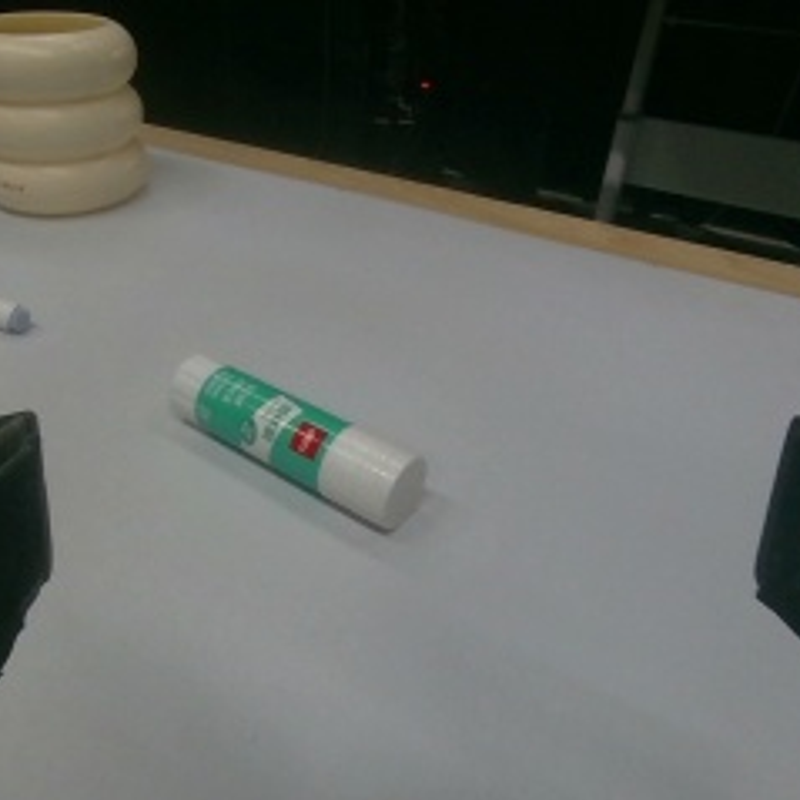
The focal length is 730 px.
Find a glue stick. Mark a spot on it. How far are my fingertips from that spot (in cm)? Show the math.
Where the fingertips would meet: at (384, 443), depth ≈ 11.2 cm
Glue stick: at (319, 450), depth ≈ 23.2 cm
Forward = object depth - fingertip depth = 23.2 - 11.2 = 12.0 cm
Right of the fingertips ≈ -1.1 cm
Down from the fingertips ≈ 0.9 cm
Distance = sqrt(forward^2 + right^2 + down^2) = sqrt(12.0^2 + (-1.1)^2 + 0.9^2) = 12.1 cm
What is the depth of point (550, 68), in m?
1.730
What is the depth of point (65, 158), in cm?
41.2
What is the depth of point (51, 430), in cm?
27.0
